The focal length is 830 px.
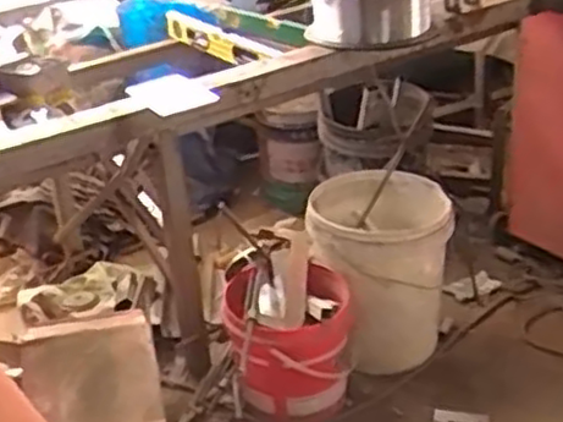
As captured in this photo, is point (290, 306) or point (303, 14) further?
point (303, 14)

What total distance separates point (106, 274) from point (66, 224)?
0.780 feet

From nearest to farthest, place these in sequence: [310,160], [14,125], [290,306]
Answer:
[14,125], [290,306], [310,160]

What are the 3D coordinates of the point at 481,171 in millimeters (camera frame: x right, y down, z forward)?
(561, -110, 2375)

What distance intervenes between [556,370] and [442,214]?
16.01 inches

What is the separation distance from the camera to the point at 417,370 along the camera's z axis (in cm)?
179.9

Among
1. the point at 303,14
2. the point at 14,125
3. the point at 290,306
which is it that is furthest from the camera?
the point at 303,14

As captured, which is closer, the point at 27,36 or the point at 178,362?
the point at 178,362

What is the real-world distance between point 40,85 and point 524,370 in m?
1.138

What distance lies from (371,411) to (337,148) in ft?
2.372

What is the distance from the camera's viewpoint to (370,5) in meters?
1.482

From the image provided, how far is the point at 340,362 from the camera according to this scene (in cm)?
155.9

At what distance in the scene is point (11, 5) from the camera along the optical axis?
2.405 metres

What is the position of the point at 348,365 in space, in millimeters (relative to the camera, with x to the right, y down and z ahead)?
(128, 293, 1602)

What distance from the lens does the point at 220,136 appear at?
2.605 m

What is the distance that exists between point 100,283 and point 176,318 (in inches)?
9.29

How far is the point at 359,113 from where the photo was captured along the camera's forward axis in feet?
6.587

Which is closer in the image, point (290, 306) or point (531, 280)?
point (290, 306)

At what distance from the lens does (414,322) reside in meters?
1.699

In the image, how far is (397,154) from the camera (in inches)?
79.50

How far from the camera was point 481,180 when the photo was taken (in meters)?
2.354

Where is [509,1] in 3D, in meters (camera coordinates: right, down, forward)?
(0.439, -0.402, 1.631)

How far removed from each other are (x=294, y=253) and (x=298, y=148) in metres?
0.582
